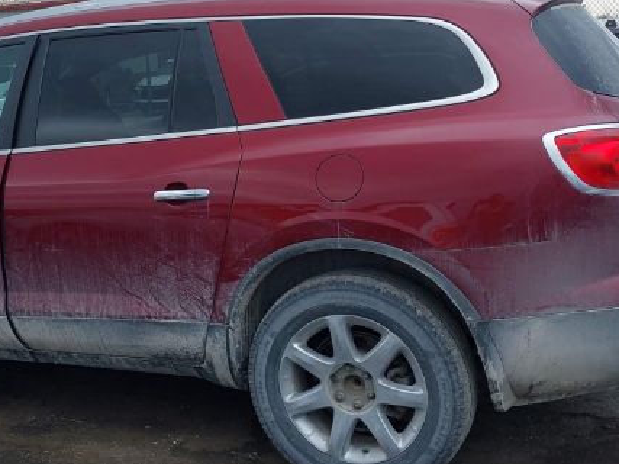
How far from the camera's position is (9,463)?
4.47 m

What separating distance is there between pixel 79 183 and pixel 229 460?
1.31 meters

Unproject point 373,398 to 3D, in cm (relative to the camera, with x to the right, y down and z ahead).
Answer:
(24, 62, 411)

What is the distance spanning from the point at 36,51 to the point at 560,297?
2430 millimetres

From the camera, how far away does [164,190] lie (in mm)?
4226

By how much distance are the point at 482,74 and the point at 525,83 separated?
0.53 ft

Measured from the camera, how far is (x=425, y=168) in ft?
12.9

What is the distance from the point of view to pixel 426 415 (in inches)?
159

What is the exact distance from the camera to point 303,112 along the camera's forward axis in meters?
4.18

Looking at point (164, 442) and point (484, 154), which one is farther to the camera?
point (164, 442)

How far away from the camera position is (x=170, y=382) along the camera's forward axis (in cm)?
549

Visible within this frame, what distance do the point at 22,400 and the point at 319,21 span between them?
2438 mm

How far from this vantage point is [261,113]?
421 cm

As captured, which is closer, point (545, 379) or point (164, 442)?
point (545, 379)

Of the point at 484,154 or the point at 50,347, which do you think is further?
the point at 50,347

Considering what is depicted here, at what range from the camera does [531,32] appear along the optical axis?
4.09 m

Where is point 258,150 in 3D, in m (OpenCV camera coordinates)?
(-0.20, -0.32, 4.15)

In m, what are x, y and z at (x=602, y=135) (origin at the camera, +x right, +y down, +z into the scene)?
(1.02, -0.34, 3.88)

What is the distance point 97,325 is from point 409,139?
1.52 meters

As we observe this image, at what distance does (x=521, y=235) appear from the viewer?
3.86 m

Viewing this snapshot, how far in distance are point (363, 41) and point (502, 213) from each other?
35.0 inches
